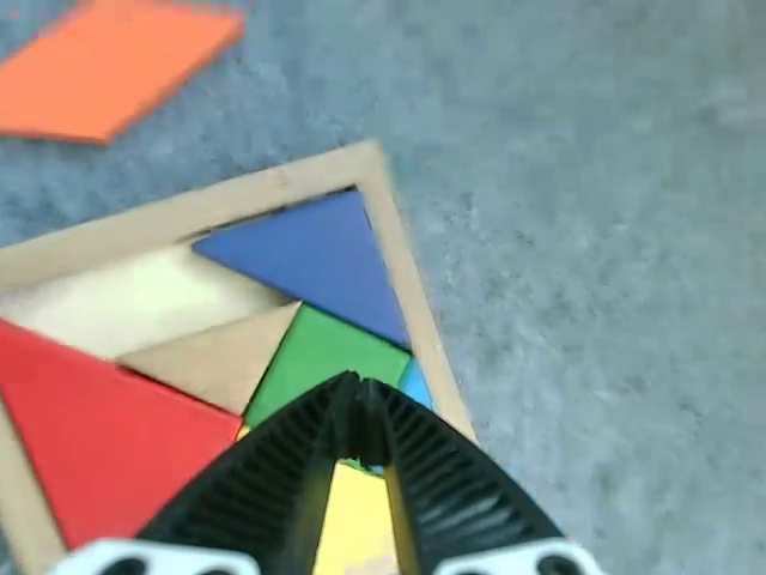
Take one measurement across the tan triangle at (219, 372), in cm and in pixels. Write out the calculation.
Real span ≈ 2.4 cm
Endpoints: (207, 330), (232, 411)
Span in the image = √((232 − 207)² + (411 − 330)²) = 85 px
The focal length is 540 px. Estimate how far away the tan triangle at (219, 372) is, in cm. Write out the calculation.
Distance from the camera = focal length × real span ÷ span in the image = 540 × 2.4 ÷ 85 = 15.2 cm
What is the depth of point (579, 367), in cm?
19.2
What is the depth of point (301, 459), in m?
0.10
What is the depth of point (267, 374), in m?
0.15
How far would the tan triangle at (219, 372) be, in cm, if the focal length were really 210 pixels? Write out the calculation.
Distance from the camera = focal length × real span ÷ span in the image = 210 × 2.4 ÷ 85 = 5.9 cm
